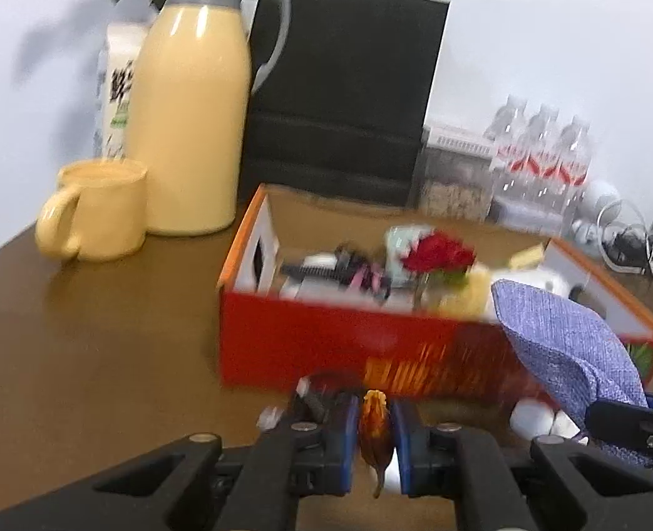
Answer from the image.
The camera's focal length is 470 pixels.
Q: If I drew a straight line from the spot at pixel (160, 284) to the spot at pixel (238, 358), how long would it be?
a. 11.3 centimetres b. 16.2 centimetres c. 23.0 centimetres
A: b
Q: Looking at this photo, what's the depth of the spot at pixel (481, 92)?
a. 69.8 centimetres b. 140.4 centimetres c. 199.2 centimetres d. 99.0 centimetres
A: a
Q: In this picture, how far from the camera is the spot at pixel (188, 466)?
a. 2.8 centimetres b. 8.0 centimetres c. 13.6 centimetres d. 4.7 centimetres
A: b
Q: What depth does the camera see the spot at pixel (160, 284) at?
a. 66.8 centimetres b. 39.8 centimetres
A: b
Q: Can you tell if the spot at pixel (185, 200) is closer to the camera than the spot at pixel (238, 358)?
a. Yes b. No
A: b
